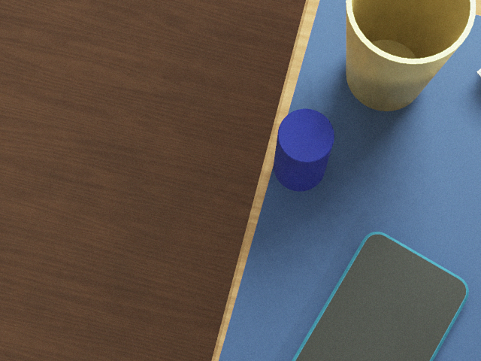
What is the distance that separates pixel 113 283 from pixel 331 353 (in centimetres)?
77.2

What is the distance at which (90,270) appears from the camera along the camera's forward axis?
1475 mm

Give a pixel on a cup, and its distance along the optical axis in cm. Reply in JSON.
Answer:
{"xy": [402, 39], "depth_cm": 78.3}

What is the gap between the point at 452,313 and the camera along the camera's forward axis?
0.74 metres

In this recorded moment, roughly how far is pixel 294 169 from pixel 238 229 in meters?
0.78

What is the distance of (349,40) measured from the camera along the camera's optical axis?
2.299 feet

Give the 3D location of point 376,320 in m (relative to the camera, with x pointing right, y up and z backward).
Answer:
(0.084, -0.087, -0.735)

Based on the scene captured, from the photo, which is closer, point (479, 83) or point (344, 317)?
point (344, 317)

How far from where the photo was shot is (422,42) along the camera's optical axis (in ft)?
2.52

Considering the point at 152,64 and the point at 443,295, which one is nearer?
the point at 443,295

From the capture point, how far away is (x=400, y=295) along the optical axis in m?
0.74

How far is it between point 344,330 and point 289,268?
53 mm

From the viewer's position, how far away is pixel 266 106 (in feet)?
5.04

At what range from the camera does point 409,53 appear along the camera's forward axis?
0.79 m

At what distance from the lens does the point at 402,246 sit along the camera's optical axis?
0.75 metres

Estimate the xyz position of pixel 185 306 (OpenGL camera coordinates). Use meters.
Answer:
(-0.068, -0.155, -1.464)

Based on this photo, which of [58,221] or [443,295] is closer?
[443,295]

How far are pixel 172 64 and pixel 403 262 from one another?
851mm
